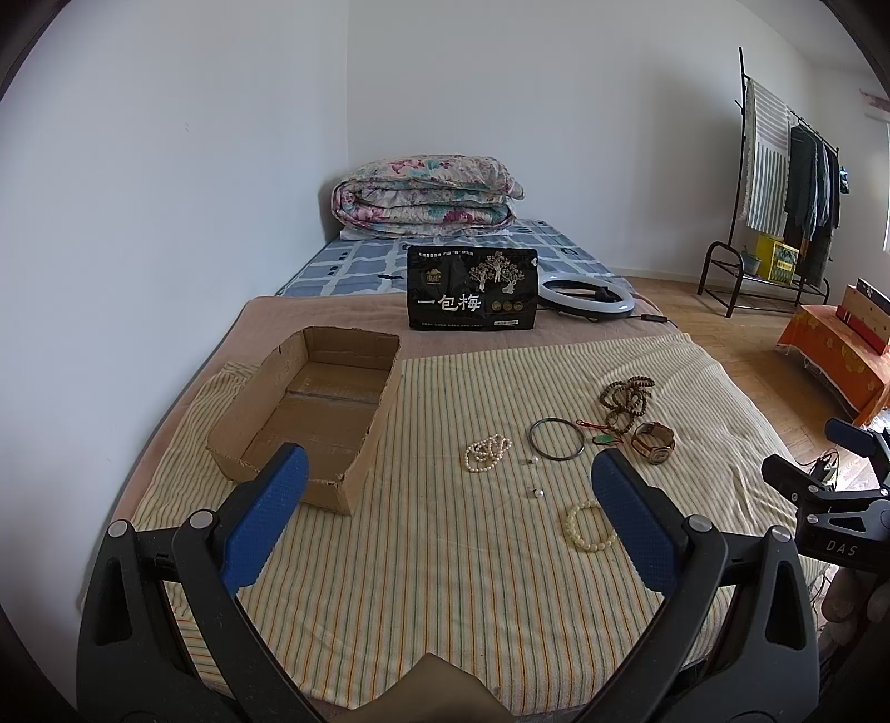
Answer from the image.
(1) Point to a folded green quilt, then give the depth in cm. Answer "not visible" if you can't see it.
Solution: not visible
(2) Locate an empty cardboard box and estimate the distance from the camera (cm). Answer "not visible" if you can't see it.
Solution: (312, 412), 42.3 cm
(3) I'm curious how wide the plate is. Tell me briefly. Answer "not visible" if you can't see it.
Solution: not visible
(4) Give a pixel on a striped cloth, and its distance along the optical axis in cm. Answer "not visible" if you can't see it.
Solution: (445, 556), 27.2 cm
(5) Where in the image do you see a black snack bag, and how far from the camera (in cm)? Answer "not visible" if you can't see it.
Solution: (471, 290), 60.3 cm
(6) Where in the image do you see a folded quilt, and how far from the camera (in cm)? Answer "not visible" if you can't see it.
Solution: (426, 192), 121.4 cm
